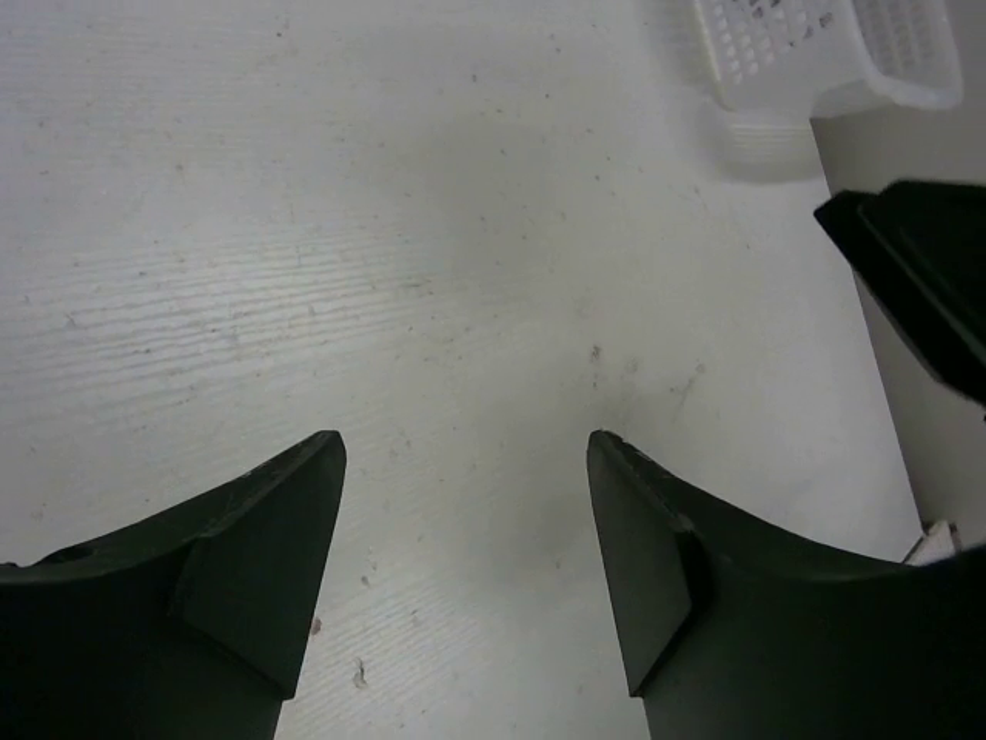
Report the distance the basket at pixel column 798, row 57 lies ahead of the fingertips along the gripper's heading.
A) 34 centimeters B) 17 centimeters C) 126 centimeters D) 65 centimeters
A
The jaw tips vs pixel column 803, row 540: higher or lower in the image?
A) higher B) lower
A
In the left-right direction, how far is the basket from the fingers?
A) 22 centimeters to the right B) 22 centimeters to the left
A
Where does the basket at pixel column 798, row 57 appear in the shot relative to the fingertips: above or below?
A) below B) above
B
